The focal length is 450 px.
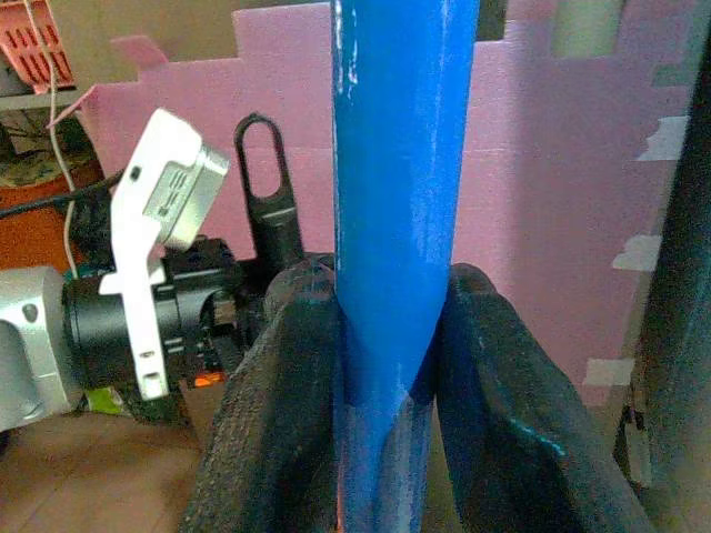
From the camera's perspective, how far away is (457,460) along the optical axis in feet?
0.239

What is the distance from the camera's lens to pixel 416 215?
68 mm

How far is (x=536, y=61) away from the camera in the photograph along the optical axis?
0.362 meters

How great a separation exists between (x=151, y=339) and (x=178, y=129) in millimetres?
78

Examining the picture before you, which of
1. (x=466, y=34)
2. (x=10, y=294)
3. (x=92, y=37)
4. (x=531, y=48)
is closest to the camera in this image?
(x=466, y=34)

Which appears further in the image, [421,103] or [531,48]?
[531,48]

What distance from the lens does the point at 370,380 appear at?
0.267 feet

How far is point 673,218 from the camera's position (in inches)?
15.28

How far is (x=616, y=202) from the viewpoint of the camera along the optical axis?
0.389 metres

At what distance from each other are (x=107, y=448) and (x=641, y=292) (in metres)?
1.035

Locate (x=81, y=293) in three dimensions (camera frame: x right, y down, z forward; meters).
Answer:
(-0.101, 0.012, 0.165)

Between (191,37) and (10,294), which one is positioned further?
(191,37)

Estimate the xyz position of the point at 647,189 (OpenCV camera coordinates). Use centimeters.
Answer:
(24.8, -6.1, 38.1)

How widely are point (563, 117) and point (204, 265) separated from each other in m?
0.330

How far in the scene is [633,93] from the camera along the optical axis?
35.7cm

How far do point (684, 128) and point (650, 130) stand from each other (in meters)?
0.024

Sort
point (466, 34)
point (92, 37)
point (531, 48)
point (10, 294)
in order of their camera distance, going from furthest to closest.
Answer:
point (92, 37)
point (531, 48)
point (10, 294)
point (466, 34)

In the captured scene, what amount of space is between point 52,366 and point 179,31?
35.9cm

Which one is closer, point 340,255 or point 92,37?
point 340,255

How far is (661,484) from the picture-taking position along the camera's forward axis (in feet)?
1.717

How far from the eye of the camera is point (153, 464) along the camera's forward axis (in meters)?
0.946

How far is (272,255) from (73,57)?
41.7cm

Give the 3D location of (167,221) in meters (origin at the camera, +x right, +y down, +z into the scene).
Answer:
(-0.068, -0.014, 0.161)
